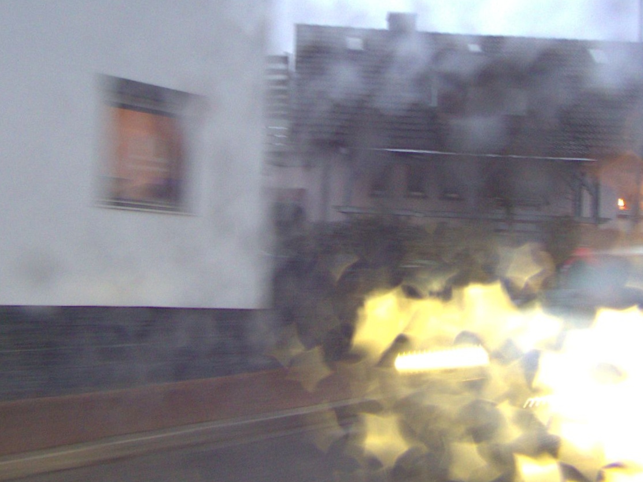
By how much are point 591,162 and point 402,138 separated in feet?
16.3

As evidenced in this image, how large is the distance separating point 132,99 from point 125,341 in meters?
2.43

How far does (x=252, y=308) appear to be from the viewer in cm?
663

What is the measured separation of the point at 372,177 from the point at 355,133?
53.8 inches

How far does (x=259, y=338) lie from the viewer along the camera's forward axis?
6.67 metres

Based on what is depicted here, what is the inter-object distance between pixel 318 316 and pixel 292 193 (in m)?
9.29

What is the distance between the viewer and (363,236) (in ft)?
39.1

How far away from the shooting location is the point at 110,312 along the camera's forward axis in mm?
5699

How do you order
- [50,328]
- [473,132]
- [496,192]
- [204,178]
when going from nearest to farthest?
[50,328], [204,178], [496,192], [473,132]

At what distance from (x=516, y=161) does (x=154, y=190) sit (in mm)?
10999

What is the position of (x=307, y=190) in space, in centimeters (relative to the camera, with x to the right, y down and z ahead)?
(-43, -142, 1672)

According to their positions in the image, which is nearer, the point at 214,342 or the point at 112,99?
the point at 112,99

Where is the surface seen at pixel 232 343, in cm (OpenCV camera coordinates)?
(-102, 113, 649)

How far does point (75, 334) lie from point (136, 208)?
4.49ft

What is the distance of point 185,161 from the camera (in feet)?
20.5

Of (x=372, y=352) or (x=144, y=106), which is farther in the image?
(x=372, y=352)

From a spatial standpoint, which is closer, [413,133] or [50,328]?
[50,328]

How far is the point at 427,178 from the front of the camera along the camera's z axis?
1683cm

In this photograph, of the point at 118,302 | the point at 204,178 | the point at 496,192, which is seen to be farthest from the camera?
the point at 496,192

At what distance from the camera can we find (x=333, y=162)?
16683mm

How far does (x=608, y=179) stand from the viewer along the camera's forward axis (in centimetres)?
1719

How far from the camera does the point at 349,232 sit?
1215 cm

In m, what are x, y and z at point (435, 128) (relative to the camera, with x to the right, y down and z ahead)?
(3.29, -3.16, 16.78)
